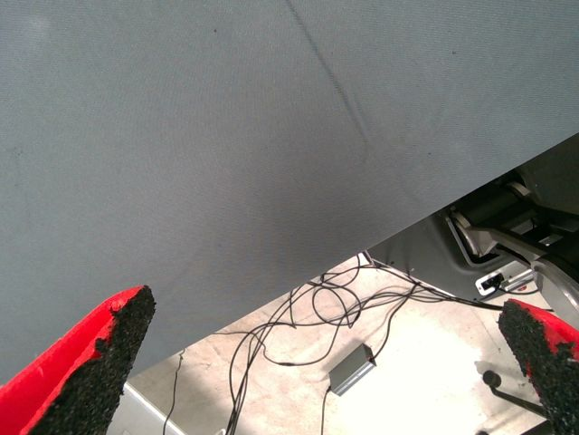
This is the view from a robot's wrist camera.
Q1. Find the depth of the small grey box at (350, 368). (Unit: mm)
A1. 1411

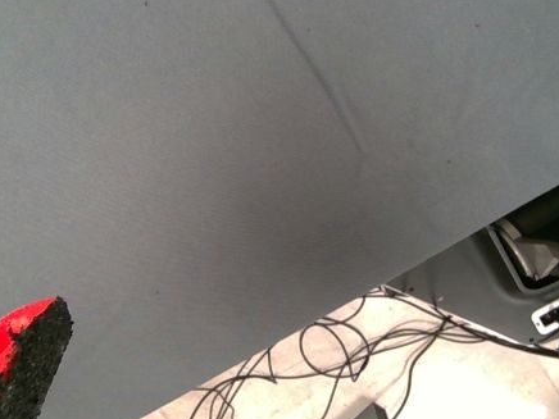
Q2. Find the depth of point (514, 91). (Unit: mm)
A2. 229

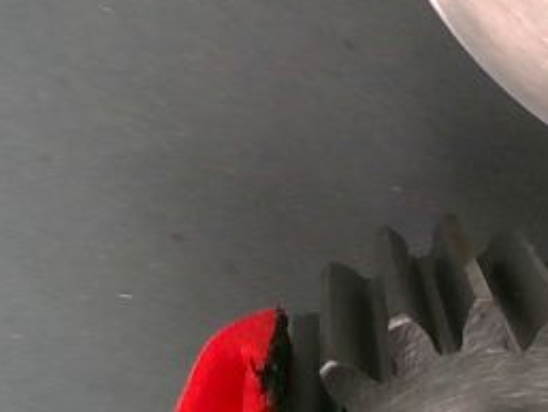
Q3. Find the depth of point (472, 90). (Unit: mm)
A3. 121

